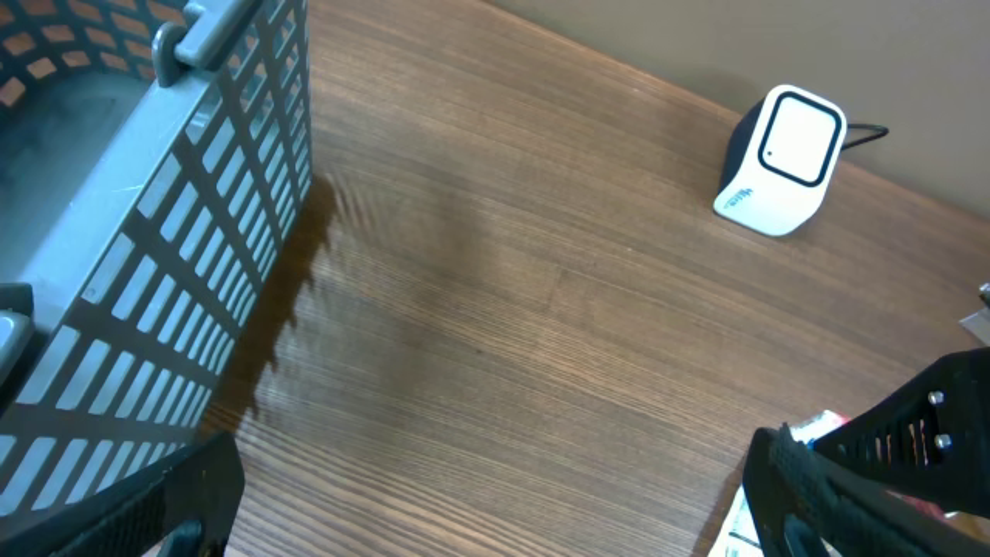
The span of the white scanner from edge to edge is 10.3 cm.
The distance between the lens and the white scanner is 48.7 cm.
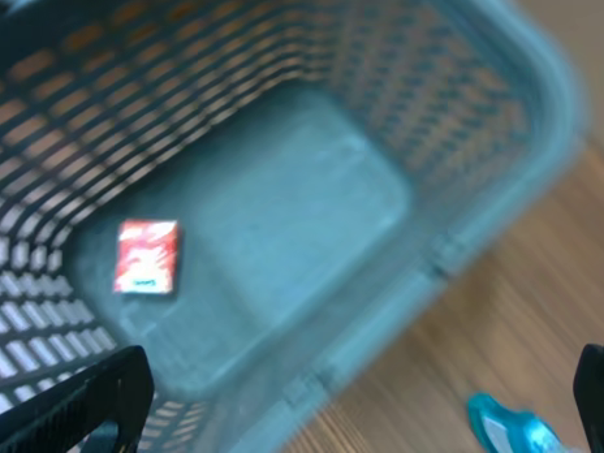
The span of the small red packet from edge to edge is 5.5 cm.
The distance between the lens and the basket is 52.7 cm.
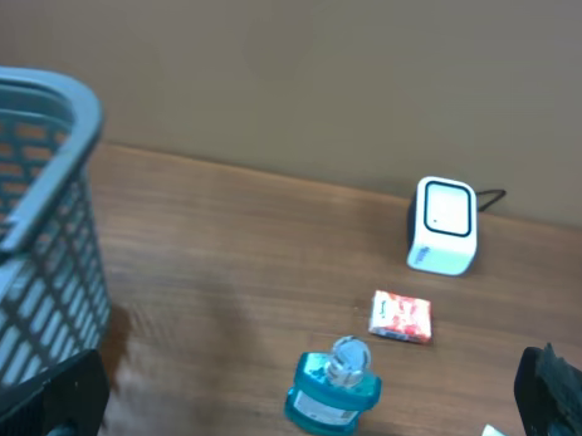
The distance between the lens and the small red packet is 52.0 cm.
